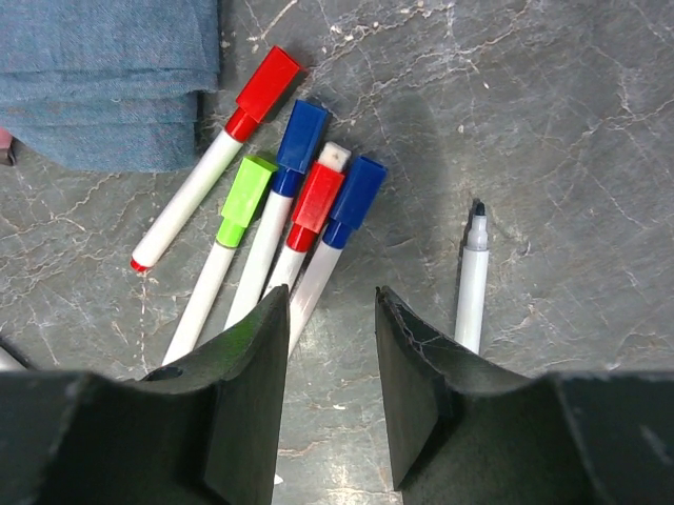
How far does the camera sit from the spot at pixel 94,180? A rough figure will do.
17 cm
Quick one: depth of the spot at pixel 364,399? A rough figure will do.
18 cm
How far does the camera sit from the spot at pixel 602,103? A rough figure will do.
13 cm
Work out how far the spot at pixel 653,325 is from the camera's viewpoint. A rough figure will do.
15 cm
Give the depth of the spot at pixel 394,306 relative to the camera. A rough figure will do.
12 cm
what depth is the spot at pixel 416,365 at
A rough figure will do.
8 cm
